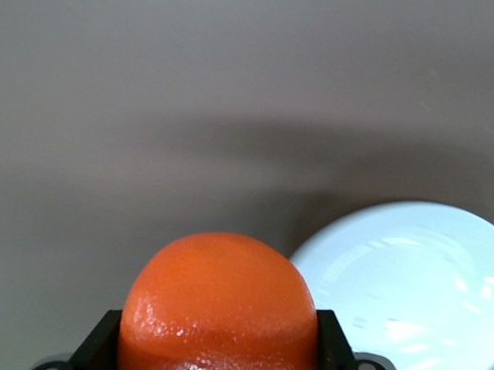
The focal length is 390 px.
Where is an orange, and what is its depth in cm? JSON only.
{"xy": [218, 329], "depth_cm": 12.1}
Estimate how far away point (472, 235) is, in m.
0.331
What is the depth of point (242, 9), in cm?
28.7
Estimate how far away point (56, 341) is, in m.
0.396
